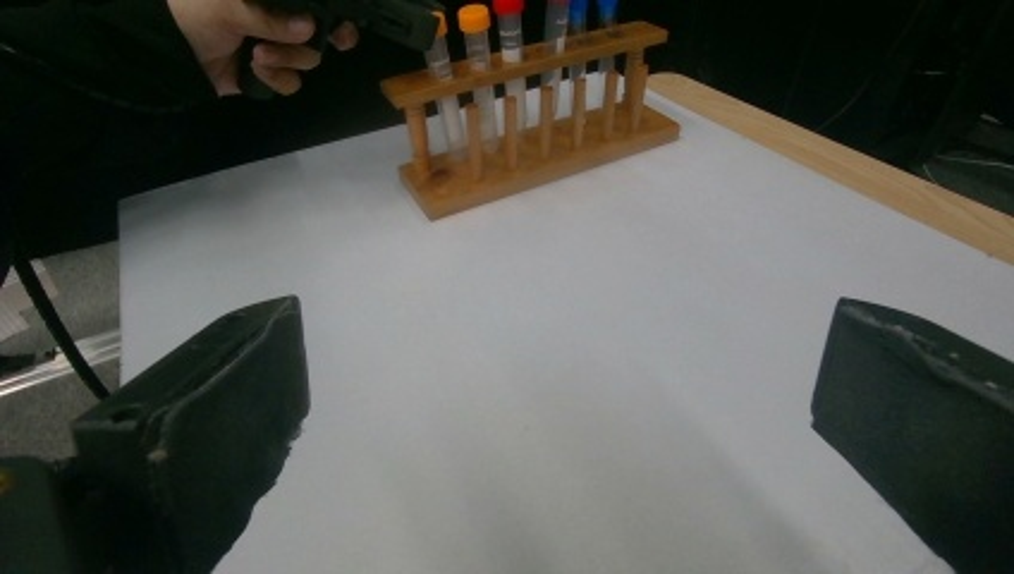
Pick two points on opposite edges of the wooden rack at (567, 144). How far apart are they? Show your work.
Real size ≈ 8.8 cm
Opposite edges: (523, 63), (551, 180)
Size in the image = √((551 - 523)² + (180 - 63)²) = 120 px
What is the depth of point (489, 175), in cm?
40.3
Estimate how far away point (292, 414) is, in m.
0.082
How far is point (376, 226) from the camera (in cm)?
38.6
